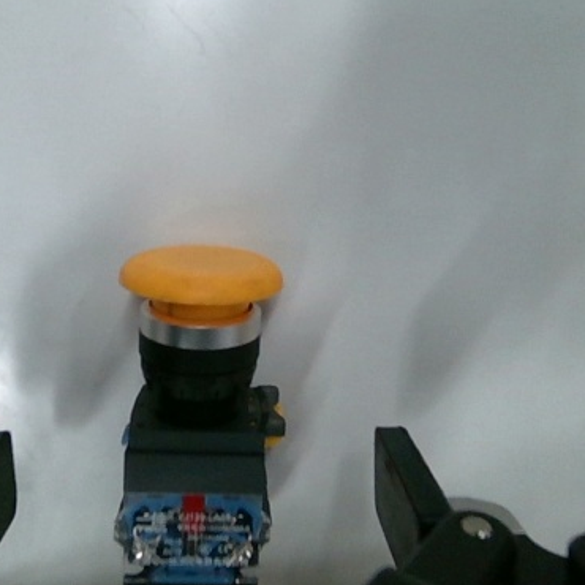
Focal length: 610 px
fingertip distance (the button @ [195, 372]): 3.5 cm
